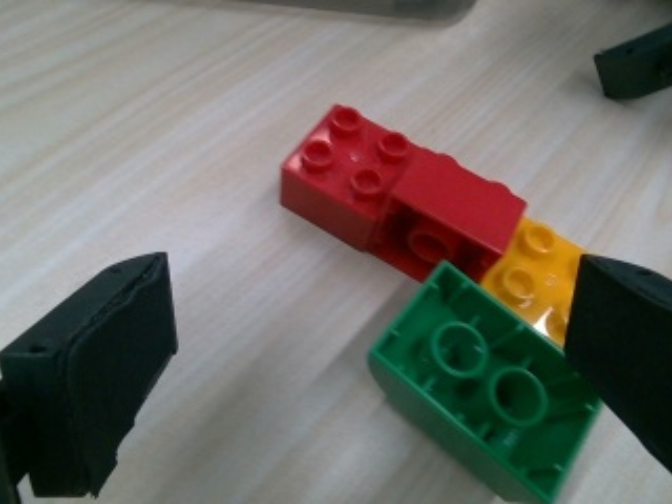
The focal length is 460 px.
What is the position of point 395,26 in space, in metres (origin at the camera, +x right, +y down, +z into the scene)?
(0.026, -0.097, 0.195)

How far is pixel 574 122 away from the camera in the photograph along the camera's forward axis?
18.1 cm

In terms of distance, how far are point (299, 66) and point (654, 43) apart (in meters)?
0.130

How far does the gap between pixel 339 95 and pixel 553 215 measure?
0.291 ft

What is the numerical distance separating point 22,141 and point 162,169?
47mm

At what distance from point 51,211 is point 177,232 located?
39 millimetres

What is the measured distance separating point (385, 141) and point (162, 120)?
79 mm

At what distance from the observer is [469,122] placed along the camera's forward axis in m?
0.174

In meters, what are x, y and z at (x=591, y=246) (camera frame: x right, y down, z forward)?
(0.086, -0.002, 0.154)

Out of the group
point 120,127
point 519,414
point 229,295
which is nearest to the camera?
point 519,414

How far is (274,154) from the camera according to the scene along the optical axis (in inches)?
6.14

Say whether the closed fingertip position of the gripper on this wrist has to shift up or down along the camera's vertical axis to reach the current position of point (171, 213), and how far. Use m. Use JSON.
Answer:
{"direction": "up", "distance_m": 0.020}

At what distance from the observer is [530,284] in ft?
0.389

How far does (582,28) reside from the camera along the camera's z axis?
0.211m

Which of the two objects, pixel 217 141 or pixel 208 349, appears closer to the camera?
pixel 208 349

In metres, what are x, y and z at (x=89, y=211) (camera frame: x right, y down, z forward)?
(-0.075, -0.013, 0.137)

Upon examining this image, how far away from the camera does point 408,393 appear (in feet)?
0.342

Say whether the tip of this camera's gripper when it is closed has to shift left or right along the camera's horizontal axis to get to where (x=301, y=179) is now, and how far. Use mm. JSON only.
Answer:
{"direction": "left", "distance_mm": 18}

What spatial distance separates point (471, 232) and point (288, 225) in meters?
0.057

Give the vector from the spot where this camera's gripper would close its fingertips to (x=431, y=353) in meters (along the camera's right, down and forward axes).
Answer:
(0.014, 0.016, -0.008)

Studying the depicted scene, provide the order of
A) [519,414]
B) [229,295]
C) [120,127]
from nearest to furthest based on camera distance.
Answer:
[519,414] < [229,295] < [120,127]

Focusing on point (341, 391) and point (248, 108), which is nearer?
point (341, 391)

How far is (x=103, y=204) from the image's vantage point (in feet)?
0.456

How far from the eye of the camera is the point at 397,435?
0.118 meters

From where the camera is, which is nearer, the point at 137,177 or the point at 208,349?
the point at 208,349

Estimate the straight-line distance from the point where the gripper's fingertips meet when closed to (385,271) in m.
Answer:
0.027

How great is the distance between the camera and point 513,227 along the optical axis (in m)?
0.114
